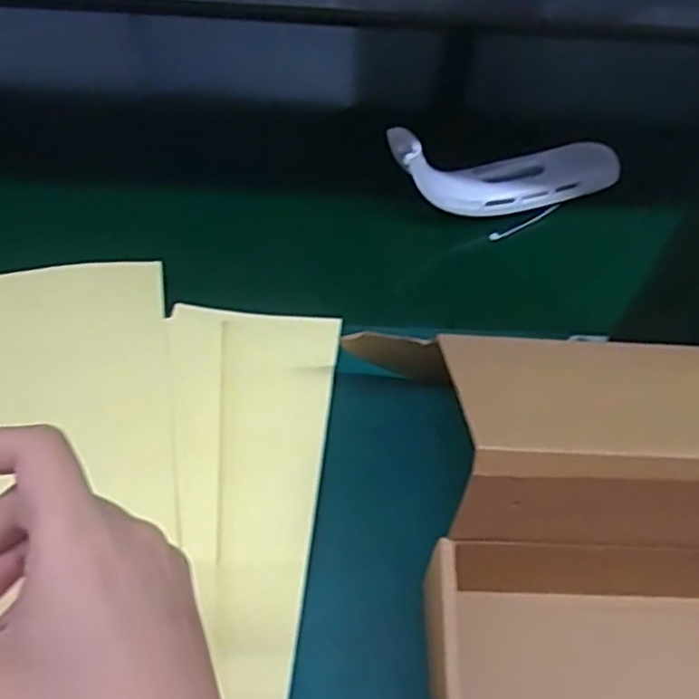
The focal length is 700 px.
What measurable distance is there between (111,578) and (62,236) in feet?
1.392

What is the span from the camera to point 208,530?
373 mm

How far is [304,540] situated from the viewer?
369mm

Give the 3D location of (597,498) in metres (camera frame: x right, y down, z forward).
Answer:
(0.099, 0.060, 0.281)

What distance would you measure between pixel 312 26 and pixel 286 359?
0.461 meters

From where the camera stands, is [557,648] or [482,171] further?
[482,171]

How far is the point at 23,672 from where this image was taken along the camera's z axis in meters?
0.198

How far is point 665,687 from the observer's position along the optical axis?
1.124ft

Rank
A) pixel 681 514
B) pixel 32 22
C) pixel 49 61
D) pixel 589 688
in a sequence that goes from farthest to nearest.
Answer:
pixel 49 61 → pixel 32 22 → pixel 589 688 → pixel 681 514

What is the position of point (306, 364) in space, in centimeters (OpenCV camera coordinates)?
(-2.7, 0.9, 43.5)

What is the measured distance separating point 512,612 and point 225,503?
6.34 inches

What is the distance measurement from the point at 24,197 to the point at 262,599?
1.189 ft

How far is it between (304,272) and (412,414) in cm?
25.8

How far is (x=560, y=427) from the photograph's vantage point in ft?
0.916

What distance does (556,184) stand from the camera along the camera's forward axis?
0.546m

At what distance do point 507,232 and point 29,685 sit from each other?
1.448 feet

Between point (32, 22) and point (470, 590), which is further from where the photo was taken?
point (32, 22)

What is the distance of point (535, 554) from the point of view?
0.324m

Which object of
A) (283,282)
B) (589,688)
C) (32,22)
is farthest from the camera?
(32,22)

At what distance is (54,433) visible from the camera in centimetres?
22.7

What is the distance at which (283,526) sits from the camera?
0.375 metres

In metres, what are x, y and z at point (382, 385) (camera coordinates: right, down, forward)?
(0.021, 0.022, 0.436)

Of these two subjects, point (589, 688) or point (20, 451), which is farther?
point (589, 688)
